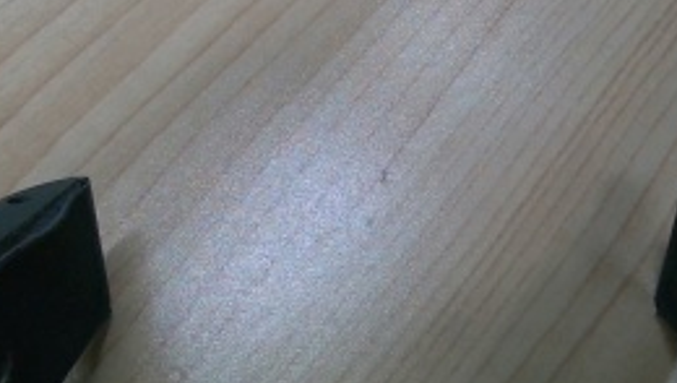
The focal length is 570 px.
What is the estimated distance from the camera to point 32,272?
0.221 ft

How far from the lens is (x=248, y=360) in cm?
9.2

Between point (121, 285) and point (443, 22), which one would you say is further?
point (443, 22)

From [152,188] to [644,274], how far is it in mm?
90

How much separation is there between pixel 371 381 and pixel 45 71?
0.088 m

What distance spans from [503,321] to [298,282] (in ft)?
0.117

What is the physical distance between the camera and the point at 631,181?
0.106 m

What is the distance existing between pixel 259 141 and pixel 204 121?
1.2cm

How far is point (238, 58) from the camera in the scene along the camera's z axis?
11.7 centimetres

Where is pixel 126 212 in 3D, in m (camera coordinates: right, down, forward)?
(-0.039, 0.004, 0.103)

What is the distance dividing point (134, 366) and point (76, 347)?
17mm

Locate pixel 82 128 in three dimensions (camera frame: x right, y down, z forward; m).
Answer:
(-0.050, -0.012, 0.110)

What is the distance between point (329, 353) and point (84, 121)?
0.065 meters

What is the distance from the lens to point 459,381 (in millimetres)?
91

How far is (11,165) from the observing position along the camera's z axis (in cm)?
10.6

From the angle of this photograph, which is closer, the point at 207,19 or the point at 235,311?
the point at 235,311

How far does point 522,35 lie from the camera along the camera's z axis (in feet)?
0.392

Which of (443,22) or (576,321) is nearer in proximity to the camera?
(576,321)

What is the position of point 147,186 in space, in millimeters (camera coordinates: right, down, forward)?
(-35, -1, 105)

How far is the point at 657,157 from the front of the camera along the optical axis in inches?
4.25

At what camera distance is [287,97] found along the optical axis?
11.3cm
